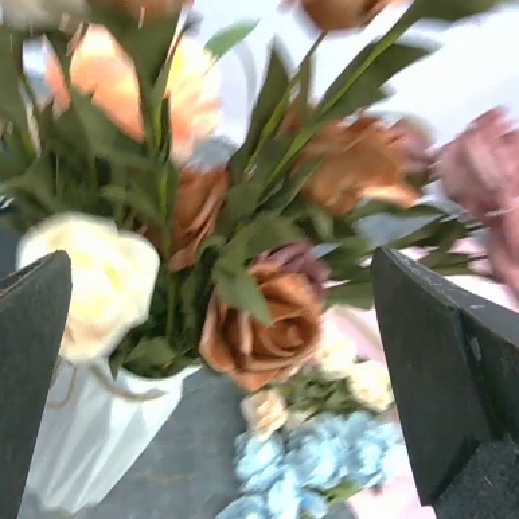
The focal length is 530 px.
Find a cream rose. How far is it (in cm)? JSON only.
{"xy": [113, 262], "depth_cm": 18.5}
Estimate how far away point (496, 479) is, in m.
0.081
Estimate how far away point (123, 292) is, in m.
0.187
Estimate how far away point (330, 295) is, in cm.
25.1
